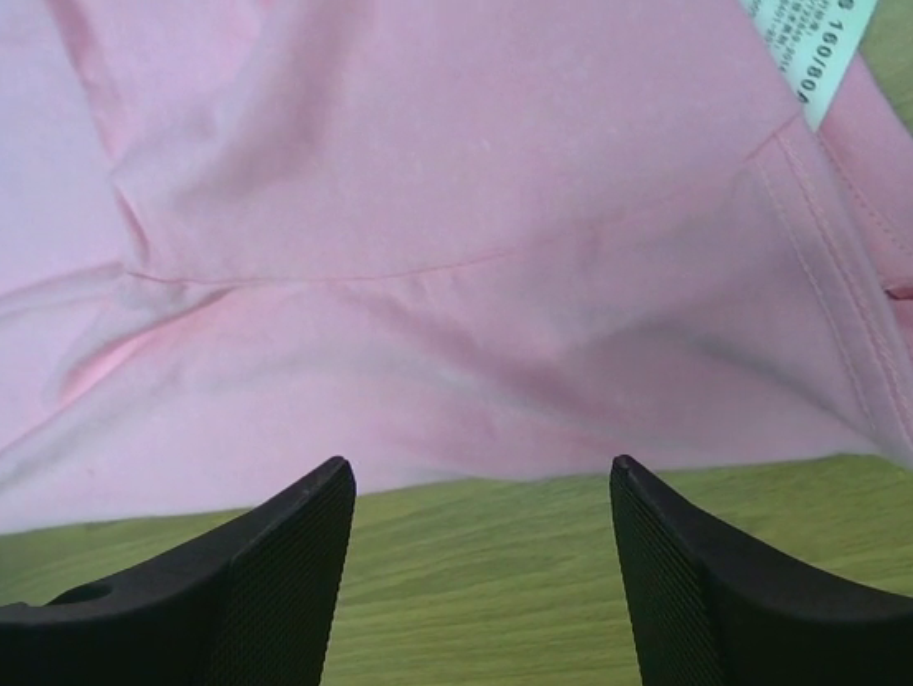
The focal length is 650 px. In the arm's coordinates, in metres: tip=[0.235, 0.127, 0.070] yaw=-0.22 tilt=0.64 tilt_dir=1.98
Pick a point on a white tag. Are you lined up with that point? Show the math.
White tag: at (814, 27)
Going straight down, the gripper lands at: (562, 386)
Offset right in the picture ≈ 0.058 m
Offset up in the picture ≈ 0.095 m
Picture right, in the arm's axes = (cos(yaw), sin(yaw)) = (cos(-0.22), sin(-0.22)) = (0.976, -0.218)
Picture up, in the arm's axes = (-sin(yaw), cos(yaw)) = (0.218, 0.976)
Move = offset right · picture right + offset up · picture up = 0.058 · (0.976, -0.218) + 0.095 · (0.218, 0.976) = (0.077, 0.080) m
Target = tip + move = (0.235, 0.127) + (0.077, 0.080) = (0.312, 0.207) m
Distance to move = √(0.077² + 0.080²) = 0.111 m
Lined up (within 0.02 m)? 0.111 ≥ 0.02, so no
